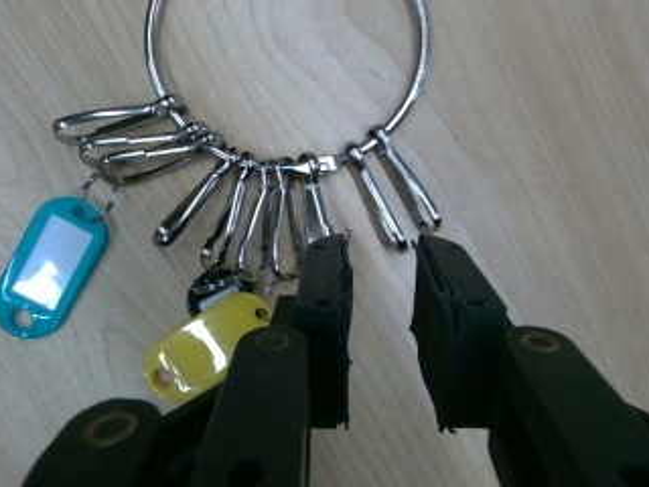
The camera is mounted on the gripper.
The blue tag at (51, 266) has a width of 0.9 inches.
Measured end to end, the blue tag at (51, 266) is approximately 1.9 inches.
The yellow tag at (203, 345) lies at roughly 5.4 inches from the camera.
